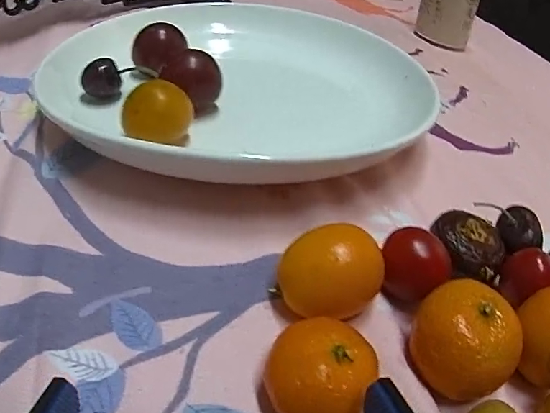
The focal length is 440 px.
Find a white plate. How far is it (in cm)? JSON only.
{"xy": [328, 96], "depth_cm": 28.1}
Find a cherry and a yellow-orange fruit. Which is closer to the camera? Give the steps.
Cherry: at (101, 80), depth ≈ 24.5 cm
Yellow-orange fruit: at (157, 111), depth ≈ 20.4 cm
Depths: 20.4 < 24.5
Closer to the camera: yellow-orange fruit
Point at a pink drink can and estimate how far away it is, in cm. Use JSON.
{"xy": [448, 6], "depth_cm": 36.6}
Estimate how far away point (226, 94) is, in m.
0.275
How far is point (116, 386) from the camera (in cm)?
14.7
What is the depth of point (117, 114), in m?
0.251
